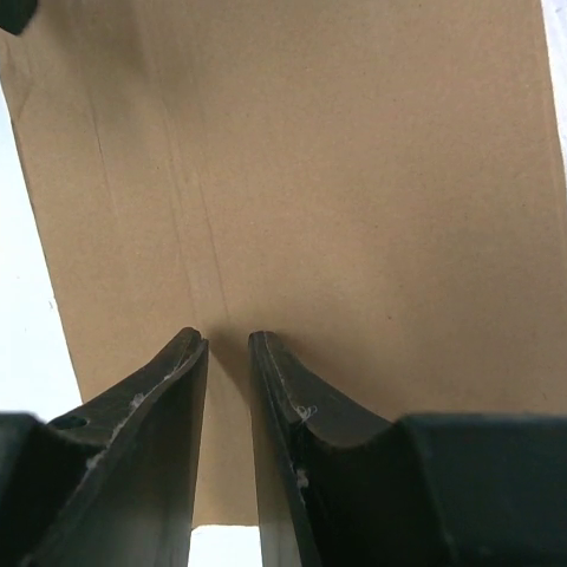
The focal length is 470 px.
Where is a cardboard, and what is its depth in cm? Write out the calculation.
Pixel: (327, 174)
Edge pixels: (51, 275), (566, 205)
Size in pixels = √((566 - 51)² + (275 - 205)²) = 520 px
True size ≈ 17.0 cm
Depth = focal length × true size / size in pixels = 470 × 17.0 / 520 = 15.4 cm
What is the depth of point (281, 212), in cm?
14.7
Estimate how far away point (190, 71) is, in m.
0.150
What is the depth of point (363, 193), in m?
0.138
